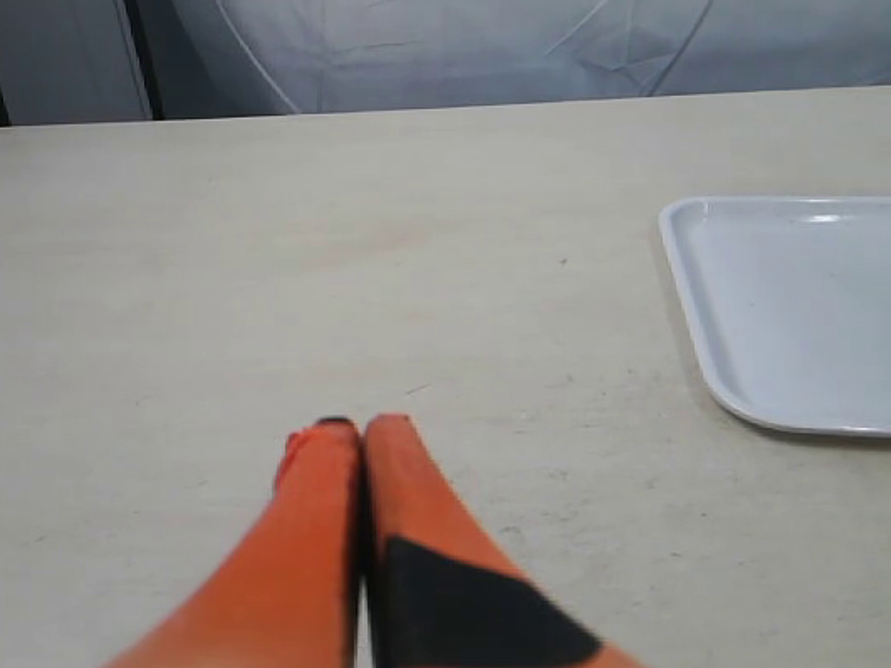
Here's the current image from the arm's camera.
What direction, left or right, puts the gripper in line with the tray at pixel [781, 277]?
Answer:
Right, as far as I can tell.
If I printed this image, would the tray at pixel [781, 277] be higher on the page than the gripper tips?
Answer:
Yes.
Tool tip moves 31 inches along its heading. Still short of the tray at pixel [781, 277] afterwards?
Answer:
No
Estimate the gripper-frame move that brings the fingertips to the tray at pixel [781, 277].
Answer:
Move the gripper 9.3 inches to the right, 3.9 inches down and 13.0 inches forward.
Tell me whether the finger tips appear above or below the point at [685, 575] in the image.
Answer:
The finger tips appear above the point at [685, 575] in the image.
